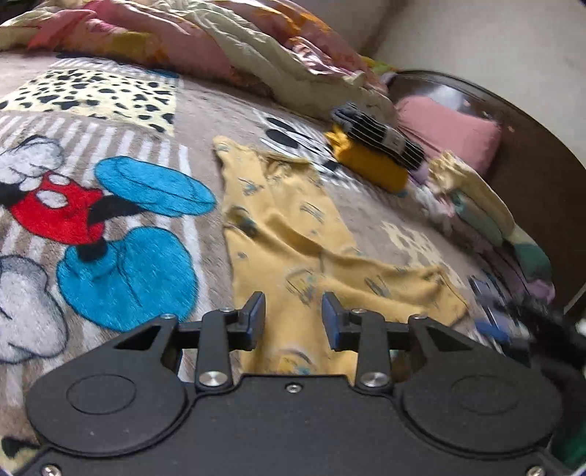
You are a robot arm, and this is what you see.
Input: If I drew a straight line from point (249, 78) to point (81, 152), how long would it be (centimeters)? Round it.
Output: 57 centimeters
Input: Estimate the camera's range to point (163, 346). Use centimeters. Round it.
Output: 7 centimeters
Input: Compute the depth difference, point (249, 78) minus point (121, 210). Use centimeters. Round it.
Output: 47 centimeters
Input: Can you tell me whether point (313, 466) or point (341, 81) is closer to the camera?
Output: point (313, 466)
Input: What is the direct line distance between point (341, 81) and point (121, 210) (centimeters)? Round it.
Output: 74 centimeters
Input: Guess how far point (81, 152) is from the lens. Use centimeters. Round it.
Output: 19 centimeters
